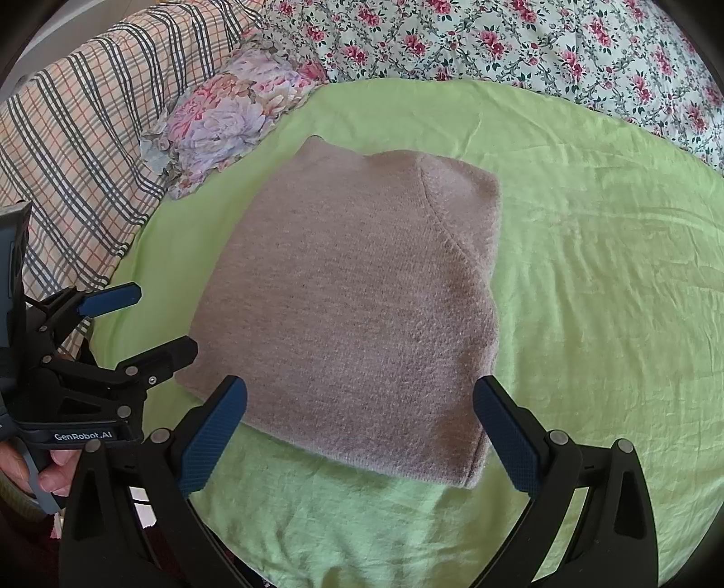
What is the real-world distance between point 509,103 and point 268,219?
40.2cm

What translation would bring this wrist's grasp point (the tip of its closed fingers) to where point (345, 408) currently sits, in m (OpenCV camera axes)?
(-0.009, 0.024, 0.016)

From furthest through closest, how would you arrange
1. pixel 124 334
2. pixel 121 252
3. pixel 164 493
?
pixel 121 252 → pixel 124 334 → pixel 164 493

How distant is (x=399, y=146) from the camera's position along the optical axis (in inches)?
13.21

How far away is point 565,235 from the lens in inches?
8.51

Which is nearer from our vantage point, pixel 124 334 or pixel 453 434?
pixel 453 434

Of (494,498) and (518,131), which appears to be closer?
(494,498)

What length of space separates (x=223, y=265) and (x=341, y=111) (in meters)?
0.387

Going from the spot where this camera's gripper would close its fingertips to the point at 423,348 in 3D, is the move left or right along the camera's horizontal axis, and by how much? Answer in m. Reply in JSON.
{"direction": "right", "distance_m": 0.035}

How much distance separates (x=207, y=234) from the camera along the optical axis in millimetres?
333

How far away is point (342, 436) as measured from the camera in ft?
0.455

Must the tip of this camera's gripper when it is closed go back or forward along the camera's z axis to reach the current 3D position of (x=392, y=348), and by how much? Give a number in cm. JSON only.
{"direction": "forward", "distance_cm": 2.6}

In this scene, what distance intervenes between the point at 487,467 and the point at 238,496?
6.71 inches

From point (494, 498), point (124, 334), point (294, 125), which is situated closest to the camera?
point (494, 498)

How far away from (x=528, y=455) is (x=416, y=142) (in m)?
0.374

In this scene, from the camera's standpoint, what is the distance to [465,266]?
6.43 inches

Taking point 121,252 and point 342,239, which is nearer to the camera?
point 342,239

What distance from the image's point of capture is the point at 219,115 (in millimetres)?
429

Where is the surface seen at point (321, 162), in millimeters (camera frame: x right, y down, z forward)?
(-41, -150, 278)

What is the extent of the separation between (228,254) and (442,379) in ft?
0.597

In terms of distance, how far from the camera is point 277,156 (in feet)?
1.368

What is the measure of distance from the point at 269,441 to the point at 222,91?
0.644 metres

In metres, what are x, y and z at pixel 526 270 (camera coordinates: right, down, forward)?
(0.142, -0.024, 0.206)

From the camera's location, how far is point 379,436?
13.5cm

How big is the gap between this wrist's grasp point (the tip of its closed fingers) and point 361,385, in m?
0.024

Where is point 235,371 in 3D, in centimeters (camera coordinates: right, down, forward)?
(-8.2, 4.8, 16.8)

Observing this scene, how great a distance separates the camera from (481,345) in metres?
0.141
